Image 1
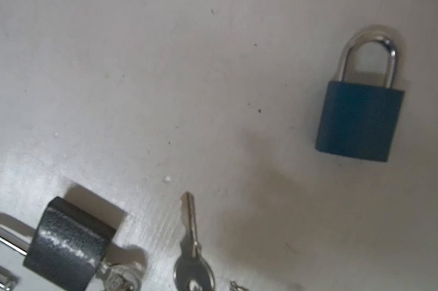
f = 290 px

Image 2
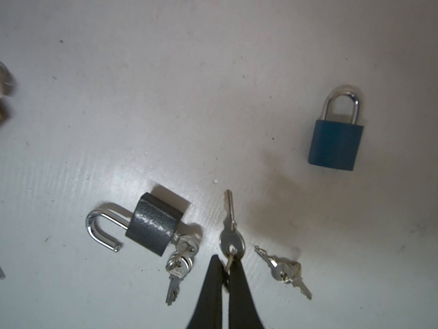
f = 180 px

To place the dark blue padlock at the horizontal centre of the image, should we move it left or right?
left
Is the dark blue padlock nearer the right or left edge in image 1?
right
